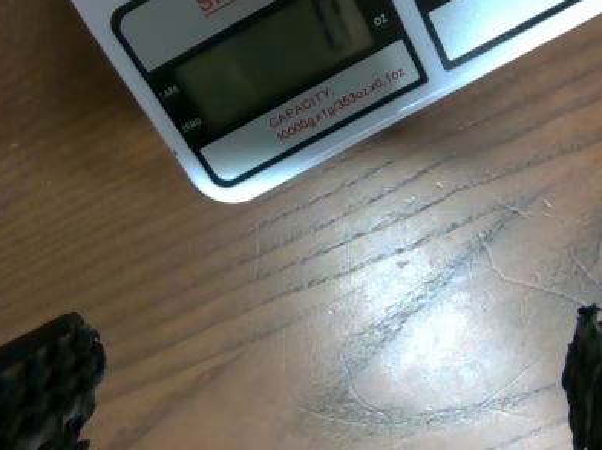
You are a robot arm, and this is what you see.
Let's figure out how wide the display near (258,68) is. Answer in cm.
2.1 centimetres.
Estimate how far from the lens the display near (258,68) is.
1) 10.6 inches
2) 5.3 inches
2
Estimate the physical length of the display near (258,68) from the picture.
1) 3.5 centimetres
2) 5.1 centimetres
2
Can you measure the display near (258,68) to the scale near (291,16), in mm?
17 millimetres.
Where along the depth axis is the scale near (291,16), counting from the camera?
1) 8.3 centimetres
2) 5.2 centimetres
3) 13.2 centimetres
3
